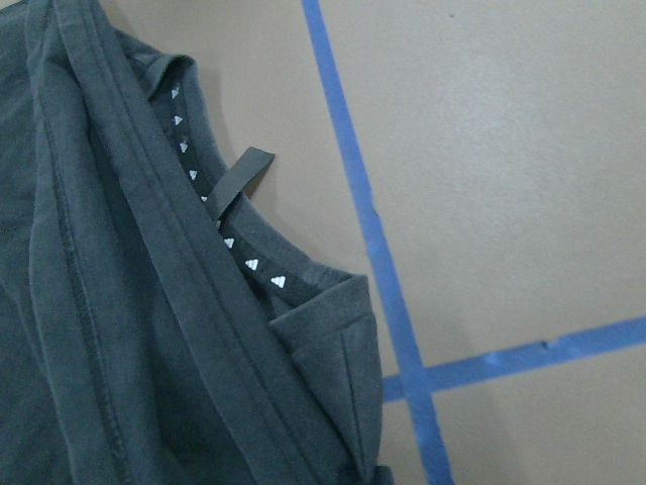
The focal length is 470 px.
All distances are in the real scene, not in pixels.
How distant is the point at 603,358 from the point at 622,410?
19 millimetres

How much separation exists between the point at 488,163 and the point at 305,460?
0.496ft

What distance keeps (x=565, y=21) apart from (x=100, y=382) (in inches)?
11.06

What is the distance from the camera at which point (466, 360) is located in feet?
0.609

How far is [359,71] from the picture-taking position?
0.258m

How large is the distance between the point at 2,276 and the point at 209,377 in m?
0.132

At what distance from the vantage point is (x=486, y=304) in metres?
0.193

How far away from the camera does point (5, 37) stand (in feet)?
0.948

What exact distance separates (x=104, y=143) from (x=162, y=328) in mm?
101

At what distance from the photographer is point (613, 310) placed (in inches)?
7.15

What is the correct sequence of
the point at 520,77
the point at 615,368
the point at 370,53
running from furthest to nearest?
1. the point at 370,53
2. the point at 520,77
3. the point at 615,368

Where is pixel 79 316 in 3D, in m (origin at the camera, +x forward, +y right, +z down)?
(0.201, -0.106, 0.033)

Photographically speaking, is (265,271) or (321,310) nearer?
(321,310)

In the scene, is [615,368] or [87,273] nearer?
[615,368]

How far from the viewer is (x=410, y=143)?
0.232m

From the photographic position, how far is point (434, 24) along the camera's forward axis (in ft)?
0.850

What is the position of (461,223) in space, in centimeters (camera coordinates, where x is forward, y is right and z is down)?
(21.0, 6.2, -0.8)

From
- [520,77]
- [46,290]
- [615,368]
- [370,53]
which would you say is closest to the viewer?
[615,368]

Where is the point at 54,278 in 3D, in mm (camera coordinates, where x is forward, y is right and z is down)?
(208, -121, 17)

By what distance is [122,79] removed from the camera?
9.77 inches

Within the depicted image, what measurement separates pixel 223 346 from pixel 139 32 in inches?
9.29

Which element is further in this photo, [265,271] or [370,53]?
[370,53]

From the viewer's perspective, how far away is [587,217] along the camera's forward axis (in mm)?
198
